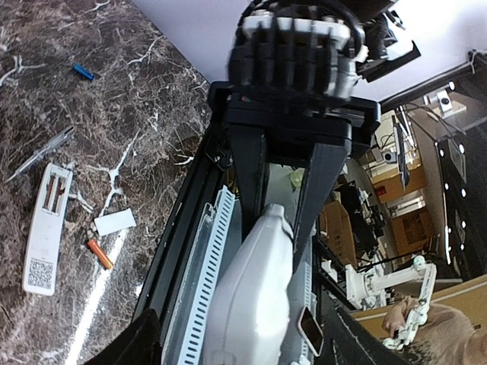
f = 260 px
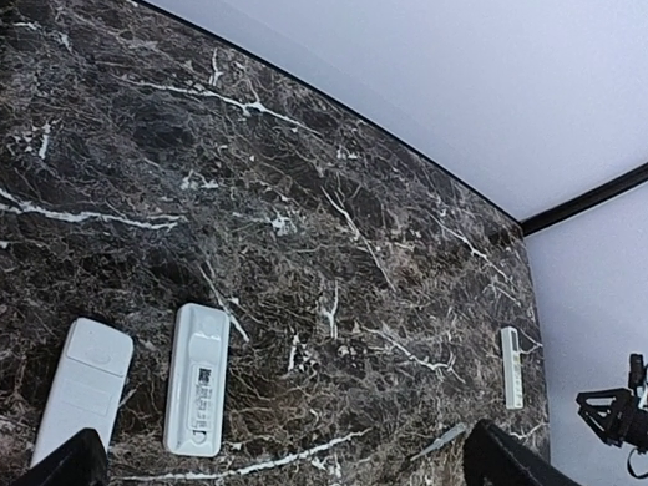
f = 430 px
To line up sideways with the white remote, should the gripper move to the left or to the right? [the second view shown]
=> left
